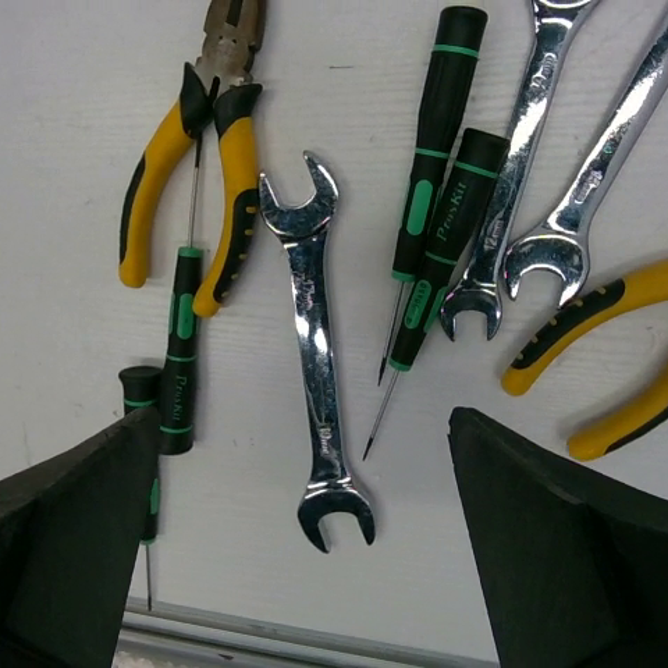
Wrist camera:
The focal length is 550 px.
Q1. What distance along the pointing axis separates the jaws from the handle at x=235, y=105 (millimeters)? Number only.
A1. 127

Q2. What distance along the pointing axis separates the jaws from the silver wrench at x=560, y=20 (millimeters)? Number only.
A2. 125

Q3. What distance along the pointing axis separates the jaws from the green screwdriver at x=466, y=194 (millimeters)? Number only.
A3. 89

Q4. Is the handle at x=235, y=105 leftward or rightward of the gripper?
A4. left

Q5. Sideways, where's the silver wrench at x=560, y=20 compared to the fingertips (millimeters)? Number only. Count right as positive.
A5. +90

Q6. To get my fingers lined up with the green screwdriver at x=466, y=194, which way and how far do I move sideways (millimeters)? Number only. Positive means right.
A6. +60

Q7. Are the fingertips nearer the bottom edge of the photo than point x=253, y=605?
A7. no

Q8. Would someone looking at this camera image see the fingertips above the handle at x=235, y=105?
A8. no

